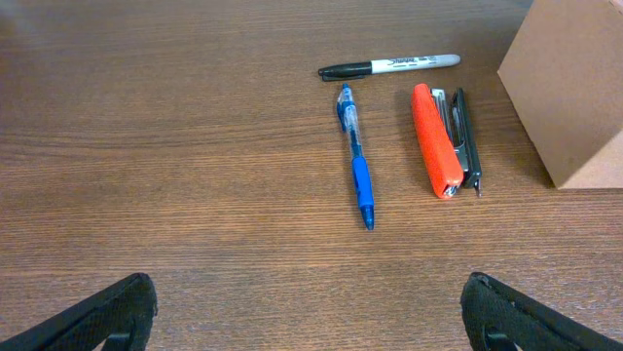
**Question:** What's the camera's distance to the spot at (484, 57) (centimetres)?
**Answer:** 31.3 cm

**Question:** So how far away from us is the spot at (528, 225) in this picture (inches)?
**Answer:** 8.4 in

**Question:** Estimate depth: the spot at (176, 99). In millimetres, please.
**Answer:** 305 mm

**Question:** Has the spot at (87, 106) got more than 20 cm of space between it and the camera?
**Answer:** Yes

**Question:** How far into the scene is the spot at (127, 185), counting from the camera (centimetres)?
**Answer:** 25.2 cm

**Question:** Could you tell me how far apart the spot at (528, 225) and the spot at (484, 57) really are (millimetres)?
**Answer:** 184 mm

